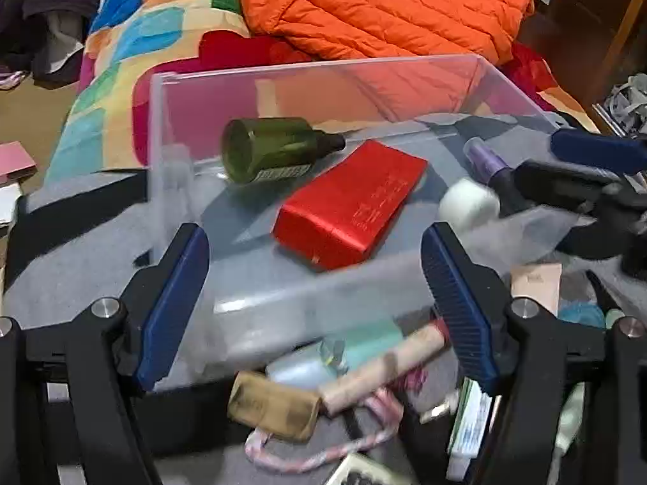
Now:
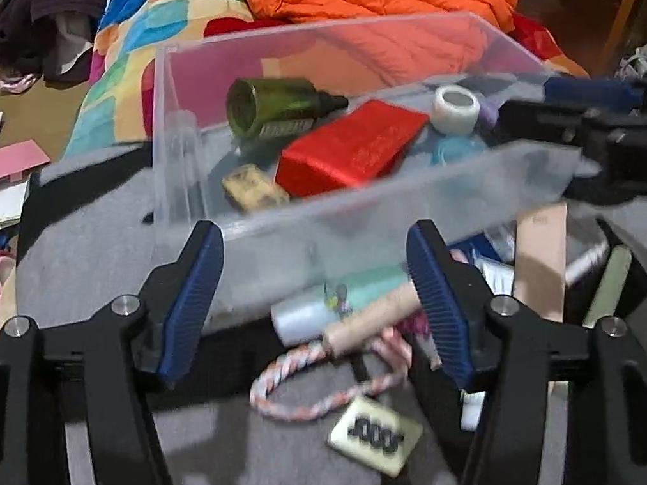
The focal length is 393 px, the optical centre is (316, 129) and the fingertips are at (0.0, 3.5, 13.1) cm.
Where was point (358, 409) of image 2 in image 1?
[351, 464]
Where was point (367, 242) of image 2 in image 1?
[364, 297]
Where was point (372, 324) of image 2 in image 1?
[367, 382]
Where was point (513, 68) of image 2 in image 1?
[515, 111]
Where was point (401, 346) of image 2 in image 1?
[393, 405]
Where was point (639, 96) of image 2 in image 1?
out of view
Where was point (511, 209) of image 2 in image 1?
[506, 264]
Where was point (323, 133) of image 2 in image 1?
[322, 183]
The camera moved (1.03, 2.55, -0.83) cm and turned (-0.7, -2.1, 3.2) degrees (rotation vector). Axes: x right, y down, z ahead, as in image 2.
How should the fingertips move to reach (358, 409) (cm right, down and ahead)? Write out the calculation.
Match in image 1: (351, 464)
Lens distortion: too large to triangulate
Estimated depth ≈ 13.2 cm
Right of the camera ≈ 1.7 cm
Down from the camera ≈ 11.6 cm
From the fingertips = (right, down, depth) - fingertips = (1.7, 11.6, 13.2) - (0.0, 3.5, 13.1) = (1.7, 8.1, 0.1) cm
Between the fingers? no
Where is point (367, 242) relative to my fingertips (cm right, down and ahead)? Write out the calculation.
Match in image 1: (364, 297)
Lens distortion: too large to triangulate
Estimated depth ≈ 17.4 cm
Right of the camera ≈ 2.3 cm
Down from the camera ≈ 5.2 cm
From the fingertips = (right, down, depth) - fingertips = (2.3, 5.2, 17.4) - (0.0, 3.5, 13.1) = (2.3, 1.7, 4.3) cm
Between the fingers? no
